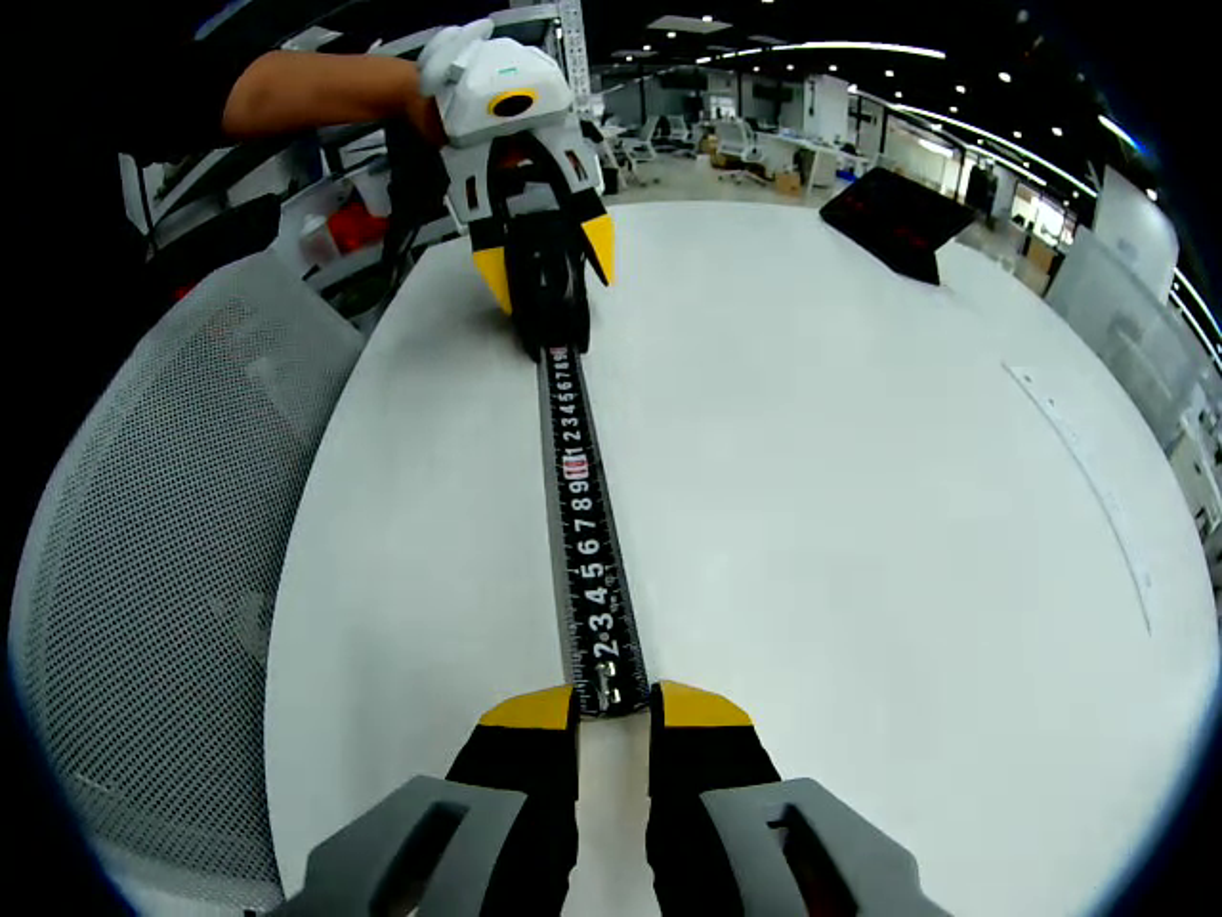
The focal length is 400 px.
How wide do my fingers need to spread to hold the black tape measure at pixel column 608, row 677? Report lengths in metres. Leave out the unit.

0.025

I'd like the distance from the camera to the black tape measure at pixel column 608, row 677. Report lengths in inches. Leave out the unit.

4.7

